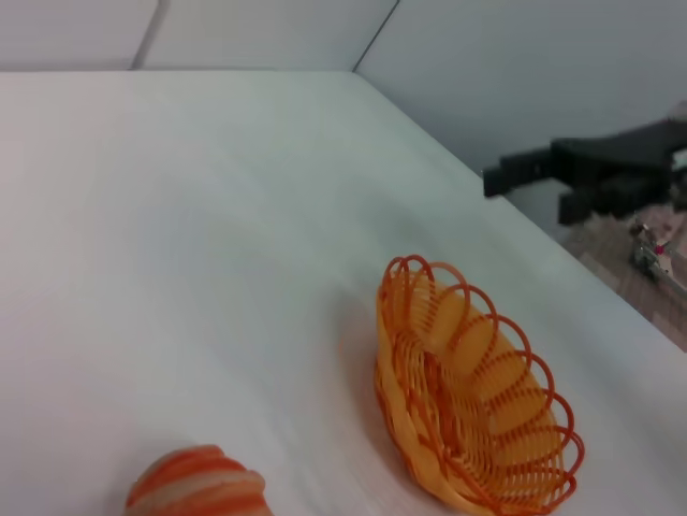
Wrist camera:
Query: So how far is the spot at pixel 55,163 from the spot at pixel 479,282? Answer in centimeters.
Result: around 36.4 centimeters
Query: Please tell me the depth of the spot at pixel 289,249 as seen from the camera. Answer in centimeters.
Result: around 45.6 centimeters
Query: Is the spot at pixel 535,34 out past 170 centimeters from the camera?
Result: no
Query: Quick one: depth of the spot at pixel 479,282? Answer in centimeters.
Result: around 58.9 centimeters
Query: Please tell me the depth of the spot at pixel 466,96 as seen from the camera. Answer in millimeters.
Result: around 821 millimeters
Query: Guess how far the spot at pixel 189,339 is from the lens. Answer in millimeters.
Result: around 342 millimeters
